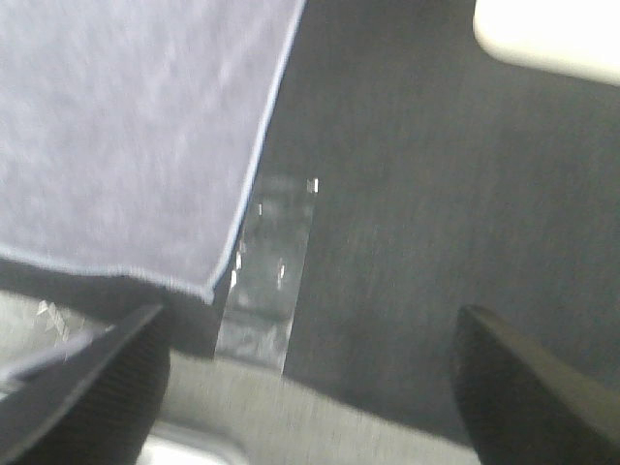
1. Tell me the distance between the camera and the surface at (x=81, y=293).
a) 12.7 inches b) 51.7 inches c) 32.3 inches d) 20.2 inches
a)
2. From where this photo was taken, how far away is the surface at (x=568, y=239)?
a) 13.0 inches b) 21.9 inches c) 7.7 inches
a)
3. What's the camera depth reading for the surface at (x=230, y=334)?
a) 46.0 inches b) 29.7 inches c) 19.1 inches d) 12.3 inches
d)
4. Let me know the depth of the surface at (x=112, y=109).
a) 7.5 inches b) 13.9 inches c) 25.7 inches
b)
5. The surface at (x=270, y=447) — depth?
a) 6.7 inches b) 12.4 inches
b)
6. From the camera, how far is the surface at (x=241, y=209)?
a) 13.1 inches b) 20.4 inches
a)
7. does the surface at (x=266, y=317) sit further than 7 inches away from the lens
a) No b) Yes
b)
